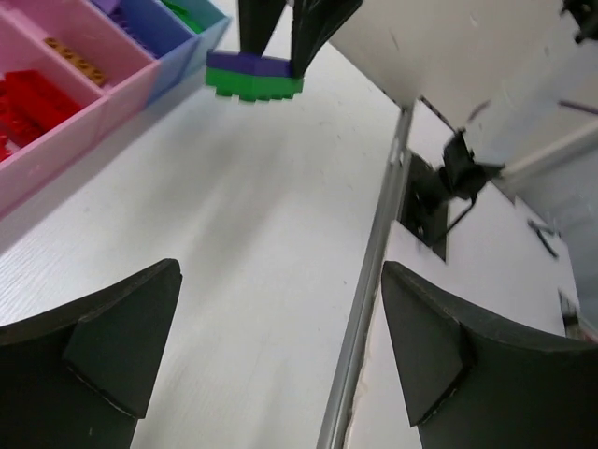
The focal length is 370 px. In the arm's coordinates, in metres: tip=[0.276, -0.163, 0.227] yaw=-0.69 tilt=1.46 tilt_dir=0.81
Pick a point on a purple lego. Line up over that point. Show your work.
Purple lego: at (241, 63)
Where the gripper would land: (145, 362)
Gap right in the picture ≈ -0.028 m (measured parallel to the ground, though from here the point appears right of the landing spot)
Gap up in the picture ≈ 0.108 m
Picture right, in the arm's axes = (cos(yaw), sin(yaw)) = (cos(-0.69), sin(-0.69)) = (0.771, -0.637)
Picture up, in the arm's axes = (-sin(yaw), cos(yaw)) = (0.637, 0.771)
Move = gap right × picture right + gap up × picture up = -0.028 × (0.771, -0.637) + 0.108 × (0.637, 0.771) = (0.047, 0.101) m
Goal = tip + move = (0.276, -0.163) + (0.047, 0.101) = (0.323, -0.062) m
Length of the move = √(0.047² + 0.101²) = 0.111 m
Lined up already (within 0.02 m)? 0.111 ≥ 0.02, so no
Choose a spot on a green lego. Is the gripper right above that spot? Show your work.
Green lego: at (252, 88)
Where the gripper would land: (145, 362)
Gap right in the picture ≈ -0.019 m (measured parallel to the ground, though from here the point appears right of the landing spot)
Gap up in the picture ≈ 0.098 m
Picture right, in the arm's axes = (cos(yaw), sin(yaw)) = (cos(-0.69), sin(-0.69)) = (0.771, -0.637)
Picture up, in the arm's axes = (-sin(yaw), cos(yaw)) = (0.637, 0.771)
Move = gap right × picture right + gap up × picture up = -0.019 × (0.771, -0.637) + 0.098 × (0.637, 0.771) = (0.048, 0.088) m
Goal = tip + move = (0.276, -0.163) + (0.048, 0.088) = (0.324, -0.075) m
Length of the move = √(0.048² + 0.088²) = 0.100 m
Lined up (within 0.02 m)? 0.100 ≥ 0.02, so no
